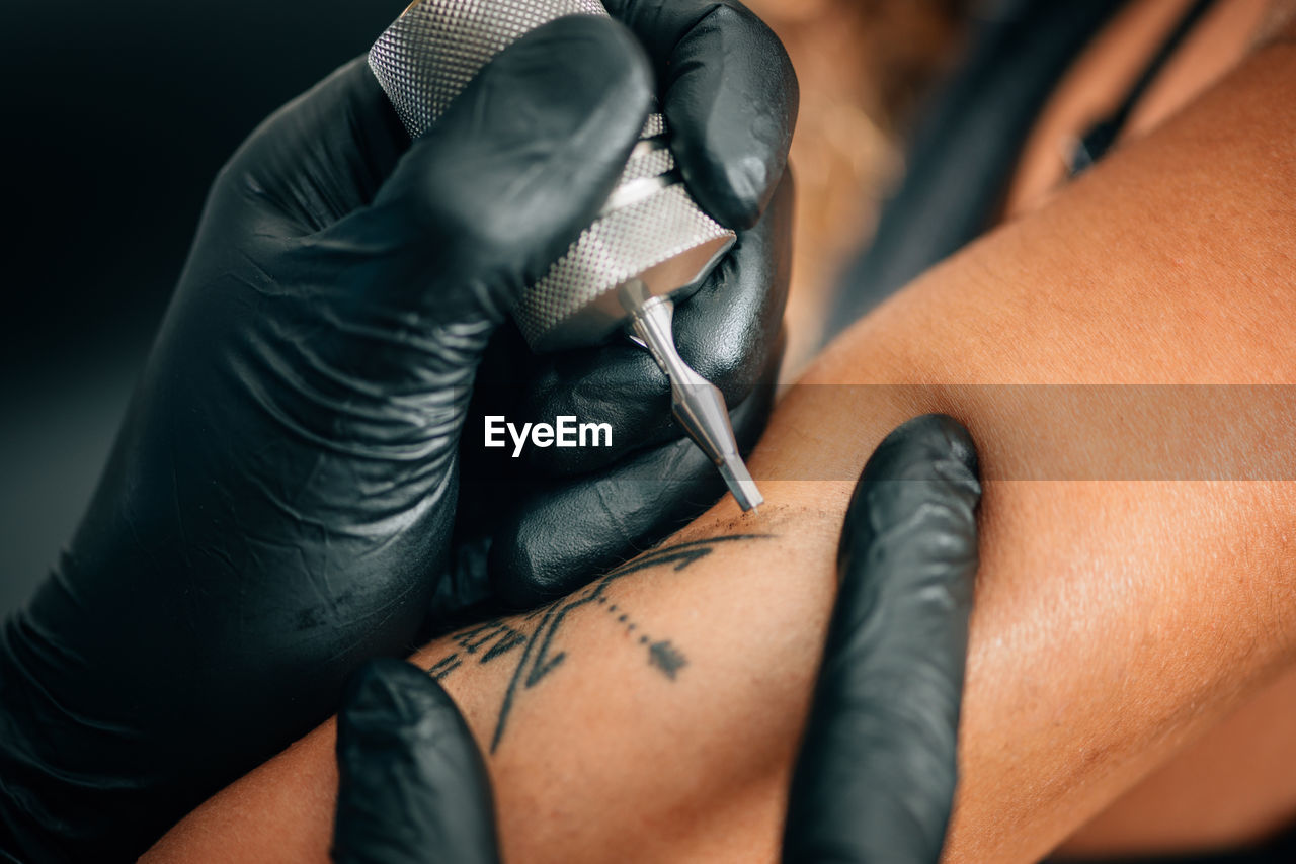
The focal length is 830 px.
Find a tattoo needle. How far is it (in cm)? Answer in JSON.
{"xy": [693, 396], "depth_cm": 14.0}
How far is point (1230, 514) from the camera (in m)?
0.137
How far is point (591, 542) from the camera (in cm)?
16.1
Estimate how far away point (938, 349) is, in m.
0.155
